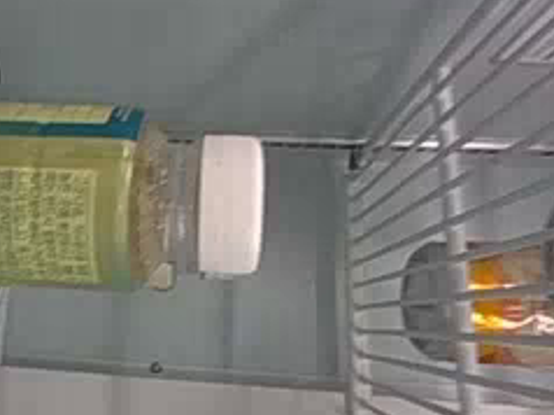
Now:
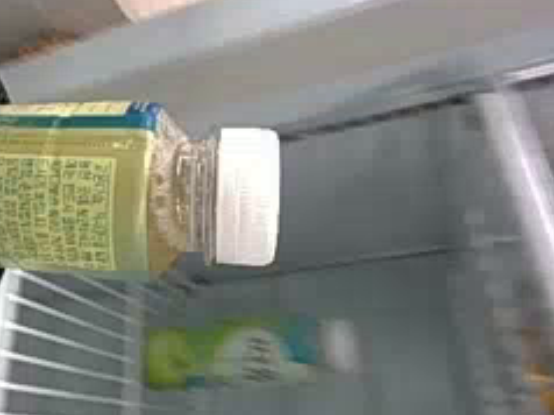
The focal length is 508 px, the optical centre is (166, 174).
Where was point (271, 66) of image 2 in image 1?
out of view
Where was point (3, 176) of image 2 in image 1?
moved
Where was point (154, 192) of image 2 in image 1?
moved
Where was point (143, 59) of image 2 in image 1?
out of view
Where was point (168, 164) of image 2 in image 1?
moved
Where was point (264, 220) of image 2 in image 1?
moved
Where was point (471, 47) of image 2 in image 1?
out of view
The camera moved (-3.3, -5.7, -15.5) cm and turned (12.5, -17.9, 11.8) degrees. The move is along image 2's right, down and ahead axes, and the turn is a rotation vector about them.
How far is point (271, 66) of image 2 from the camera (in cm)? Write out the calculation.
Match in image 1: out of view, so can't triangulate
Estimated depth ≈ 27.2 cm
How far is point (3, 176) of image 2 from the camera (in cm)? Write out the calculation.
Match in image 1: it moved, so can't triangulate
Estimated depth ≈ 13.8 cm
